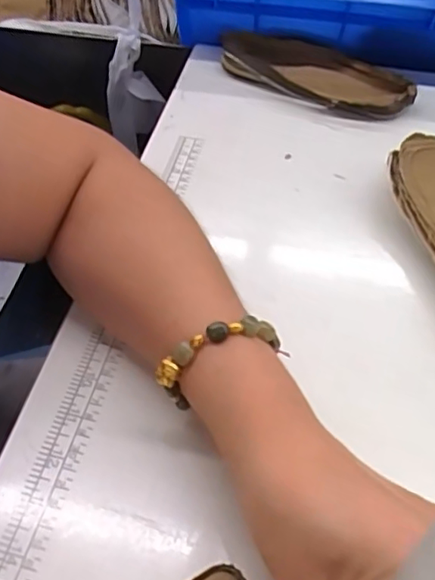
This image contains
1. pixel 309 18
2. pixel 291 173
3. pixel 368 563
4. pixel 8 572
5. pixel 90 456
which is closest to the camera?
pixel 368 563

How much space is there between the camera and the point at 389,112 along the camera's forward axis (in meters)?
0.525

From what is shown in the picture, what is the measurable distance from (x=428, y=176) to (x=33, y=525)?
1.153 feet

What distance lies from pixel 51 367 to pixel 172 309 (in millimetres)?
95

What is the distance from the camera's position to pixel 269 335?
1.025 ft

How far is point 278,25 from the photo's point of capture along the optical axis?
0.584m

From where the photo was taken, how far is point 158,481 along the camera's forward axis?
1.006 ft

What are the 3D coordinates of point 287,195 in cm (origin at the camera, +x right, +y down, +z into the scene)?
(5.5, -7.5, 46.9)

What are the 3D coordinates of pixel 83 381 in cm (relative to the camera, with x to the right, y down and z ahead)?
(-7.9, 5.3, 34.0)

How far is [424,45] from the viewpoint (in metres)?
0.577

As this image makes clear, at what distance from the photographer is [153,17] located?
2.192ft

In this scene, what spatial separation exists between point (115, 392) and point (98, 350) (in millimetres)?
32

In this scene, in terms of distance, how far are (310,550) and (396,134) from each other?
393 millimetres

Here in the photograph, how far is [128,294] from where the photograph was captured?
0.312m

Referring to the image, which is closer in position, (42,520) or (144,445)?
(42,520)

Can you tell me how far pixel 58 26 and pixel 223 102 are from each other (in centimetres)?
24.2

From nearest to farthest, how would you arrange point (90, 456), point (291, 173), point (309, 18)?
point (90, 456), point (291, 173), point (309, 18)

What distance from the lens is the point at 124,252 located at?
32.0cm

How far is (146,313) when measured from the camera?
30.8 cm

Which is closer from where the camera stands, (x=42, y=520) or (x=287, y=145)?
(x=42, y=520)

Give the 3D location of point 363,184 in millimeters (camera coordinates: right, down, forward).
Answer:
(116, -84, 472)

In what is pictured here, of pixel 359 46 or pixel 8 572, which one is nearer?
pixel 8 572
